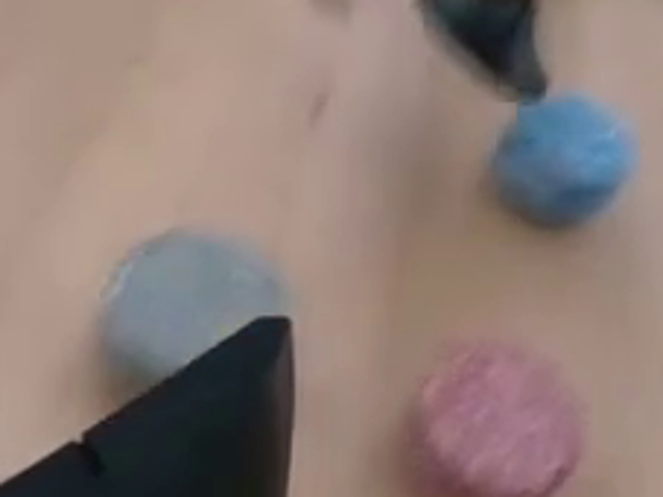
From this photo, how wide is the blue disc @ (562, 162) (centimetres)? I'd put it at 5.7 centimetres.
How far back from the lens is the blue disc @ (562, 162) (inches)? Close to 17.3 inches.
